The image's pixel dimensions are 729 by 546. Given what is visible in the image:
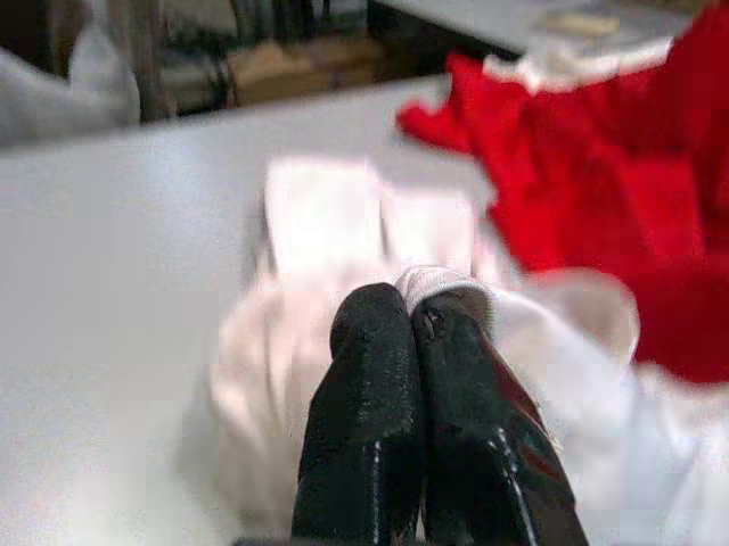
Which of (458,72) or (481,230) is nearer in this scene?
(481,230)

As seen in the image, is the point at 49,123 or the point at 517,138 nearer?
the point at 517,138

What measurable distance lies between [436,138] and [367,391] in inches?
15.75

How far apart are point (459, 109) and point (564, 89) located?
0.099 metres

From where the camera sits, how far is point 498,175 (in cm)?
37.5

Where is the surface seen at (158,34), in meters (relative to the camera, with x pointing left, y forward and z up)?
(0.463, 1.027, 0.544)

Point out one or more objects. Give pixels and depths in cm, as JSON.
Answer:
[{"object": "white garment", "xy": [320, 217], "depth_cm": 30.2}]

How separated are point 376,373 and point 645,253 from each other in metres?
0.247

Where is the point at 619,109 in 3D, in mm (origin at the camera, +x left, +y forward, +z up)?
(-201, 358, 131)

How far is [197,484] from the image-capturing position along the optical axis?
20.0 centimetres

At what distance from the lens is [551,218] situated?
312 mm

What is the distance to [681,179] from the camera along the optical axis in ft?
0.917

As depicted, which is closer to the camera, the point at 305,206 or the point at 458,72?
the point at 305,206

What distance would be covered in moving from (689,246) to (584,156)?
110mm

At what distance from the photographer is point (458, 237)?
11.09 inches

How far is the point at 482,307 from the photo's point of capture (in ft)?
0.329

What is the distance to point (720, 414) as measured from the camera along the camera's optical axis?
0.167 m

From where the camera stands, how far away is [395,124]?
1.563 feet
